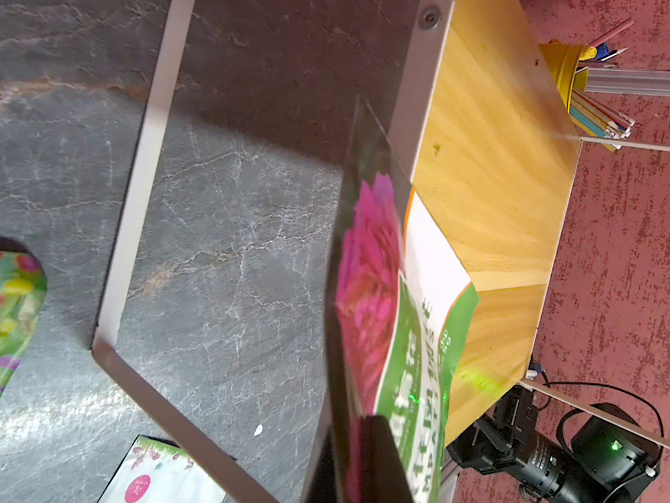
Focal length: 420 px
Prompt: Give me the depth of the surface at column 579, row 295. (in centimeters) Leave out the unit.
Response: 79.2

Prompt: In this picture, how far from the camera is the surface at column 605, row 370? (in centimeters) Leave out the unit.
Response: 76.9

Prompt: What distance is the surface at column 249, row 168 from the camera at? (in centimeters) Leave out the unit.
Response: 28.0

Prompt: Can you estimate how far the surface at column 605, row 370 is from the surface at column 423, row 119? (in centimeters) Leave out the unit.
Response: 83.2

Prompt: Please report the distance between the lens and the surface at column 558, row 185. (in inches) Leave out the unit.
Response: 11.9

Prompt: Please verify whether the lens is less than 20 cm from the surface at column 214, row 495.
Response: no

